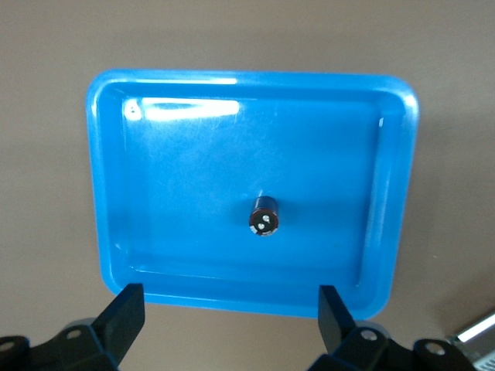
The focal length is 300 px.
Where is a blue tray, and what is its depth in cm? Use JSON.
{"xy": [188, 144], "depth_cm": 33.9}
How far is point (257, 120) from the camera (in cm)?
32.7
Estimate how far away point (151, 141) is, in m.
0.34
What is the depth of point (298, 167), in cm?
33.5
